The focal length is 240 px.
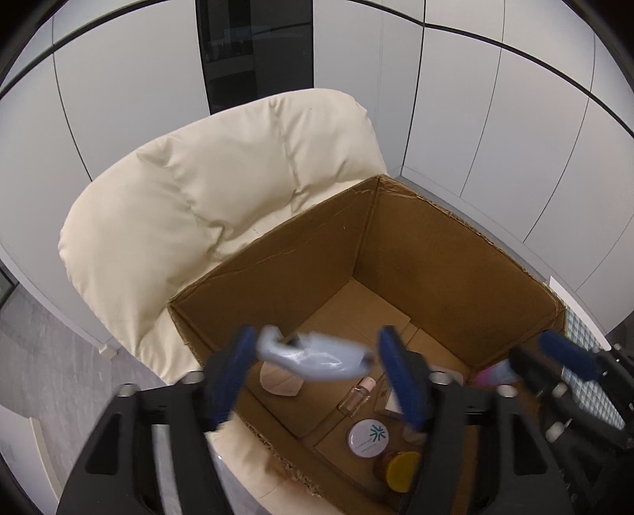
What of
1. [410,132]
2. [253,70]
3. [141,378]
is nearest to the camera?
[253,70]

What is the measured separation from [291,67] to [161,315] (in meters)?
0.759

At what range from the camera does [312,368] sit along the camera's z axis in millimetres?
83

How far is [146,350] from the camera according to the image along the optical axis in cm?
20.9

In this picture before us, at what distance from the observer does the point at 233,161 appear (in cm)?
27.4

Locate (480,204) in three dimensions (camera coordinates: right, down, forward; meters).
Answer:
(0.917, -0.362, 1.103)

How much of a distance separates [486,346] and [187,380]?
37.6cm

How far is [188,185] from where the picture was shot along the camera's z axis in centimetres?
24.8

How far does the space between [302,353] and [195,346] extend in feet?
0.329

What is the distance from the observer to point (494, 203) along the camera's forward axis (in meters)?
1.027

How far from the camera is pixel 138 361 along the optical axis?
71.1cm

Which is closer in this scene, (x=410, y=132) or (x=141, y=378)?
(x=141, y=378)

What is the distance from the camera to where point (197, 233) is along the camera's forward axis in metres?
0.266

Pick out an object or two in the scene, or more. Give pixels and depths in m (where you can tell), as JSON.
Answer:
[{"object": "cream armchair", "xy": [198, 190], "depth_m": 0.257}, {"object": "open cardboard box", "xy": [456, 258], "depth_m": 0.262}, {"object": "small clear bottle", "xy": [357, 396]}, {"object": "white round tin", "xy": [367, 434], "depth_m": 0.263}]

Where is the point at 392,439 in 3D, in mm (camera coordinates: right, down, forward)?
(106, 237, 267)

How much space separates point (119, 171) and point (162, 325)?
0.588 ft

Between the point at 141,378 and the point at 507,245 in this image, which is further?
the point at 507,245

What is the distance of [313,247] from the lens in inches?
10.63
